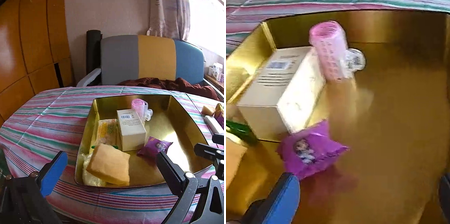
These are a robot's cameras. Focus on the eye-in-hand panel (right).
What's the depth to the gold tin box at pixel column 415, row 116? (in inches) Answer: It's 9.8 in away.
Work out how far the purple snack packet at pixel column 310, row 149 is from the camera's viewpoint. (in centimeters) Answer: Somewhere near 20.5 cm.
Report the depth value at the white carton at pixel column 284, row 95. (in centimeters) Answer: I'd estimate 22.9 cm.
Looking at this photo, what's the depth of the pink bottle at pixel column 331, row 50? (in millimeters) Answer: Somewhere near 273 mm.
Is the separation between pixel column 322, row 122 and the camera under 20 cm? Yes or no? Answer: No
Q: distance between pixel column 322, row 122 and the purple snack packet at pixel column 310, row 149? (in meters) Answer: Somewhere around 0.040 m.
